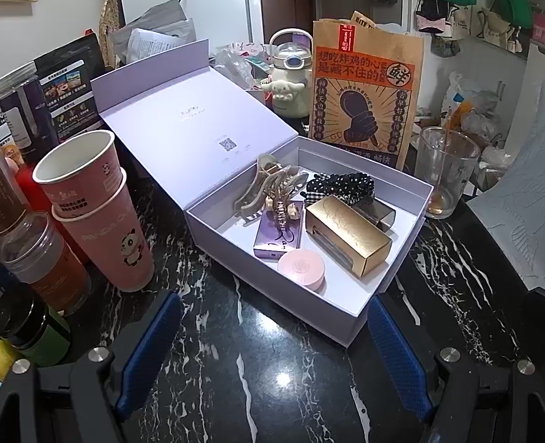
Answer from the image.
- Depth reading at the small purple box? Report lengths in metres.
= 0.343
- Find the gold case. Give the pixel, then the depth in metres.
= (346, 234), 0.311 m
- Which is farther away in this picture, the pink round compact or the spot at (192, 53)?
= spot at (192, 53)
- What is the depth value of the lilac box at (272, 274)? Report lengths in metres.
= 0.270
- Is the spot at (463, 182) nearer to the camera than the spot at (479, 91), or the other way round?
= spot at (463, 182)
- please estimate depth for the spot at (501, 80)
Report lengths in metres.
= 1.467
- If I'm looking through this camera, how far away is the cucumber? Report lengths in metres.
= Not in frame.
